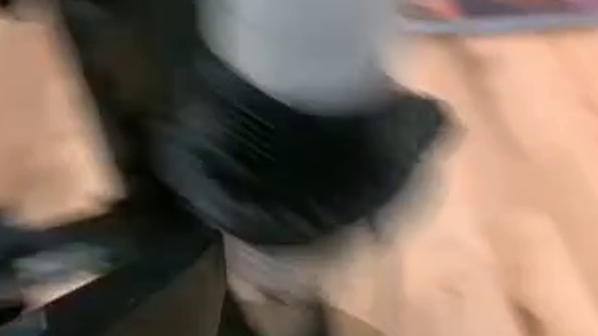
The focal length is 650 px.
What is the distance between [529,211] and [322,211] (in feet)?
0.845

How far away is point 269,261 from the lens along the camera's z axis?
0.161 m

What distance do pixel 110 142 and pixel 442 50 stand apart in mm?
314

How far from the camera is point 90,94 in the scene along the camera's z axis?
214 mm

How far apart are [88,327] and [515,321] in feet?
0.950

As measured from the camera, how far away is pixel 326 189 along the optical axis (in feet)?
0.487

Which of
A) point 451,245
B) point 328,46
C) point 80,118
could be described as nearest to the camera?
point 328,46

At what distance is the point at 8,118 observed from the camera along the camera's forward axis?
42.9 centimetres

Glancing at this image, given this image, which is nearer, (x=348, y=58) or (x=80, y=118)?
(x=348, y=58)

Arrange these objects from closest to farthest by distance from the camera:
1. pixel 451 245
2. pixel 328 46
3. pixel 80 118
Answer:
pixel 328 46
pixel 451 245
pixel 80 118

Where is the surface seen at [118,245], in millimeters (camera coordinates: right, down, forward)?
(-57, 25, 220)

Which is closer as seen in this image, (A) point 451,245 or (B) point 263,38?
(B) point 263,38

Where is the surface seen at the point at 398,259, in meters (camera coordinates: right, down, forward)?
(0.055, 0.050, 0.351)

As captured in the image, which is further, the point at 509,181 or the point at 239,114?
the point at 509,181

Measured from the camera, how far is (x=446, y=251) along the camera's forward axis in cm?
35.4

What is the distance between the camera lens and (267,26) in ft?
0.439

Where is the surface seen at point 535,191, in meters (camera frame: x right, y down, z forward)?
(0.146, 0.015, 0.380)

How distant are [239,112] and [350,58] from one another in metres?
0.027

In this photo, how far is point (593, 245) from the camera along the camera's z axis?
1.154 ft

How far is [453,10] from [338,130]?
392mm

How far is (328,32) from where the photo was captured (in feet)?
0.439

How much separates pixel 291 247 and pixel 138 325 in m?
0.075

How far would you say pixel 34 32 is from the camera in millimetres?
485
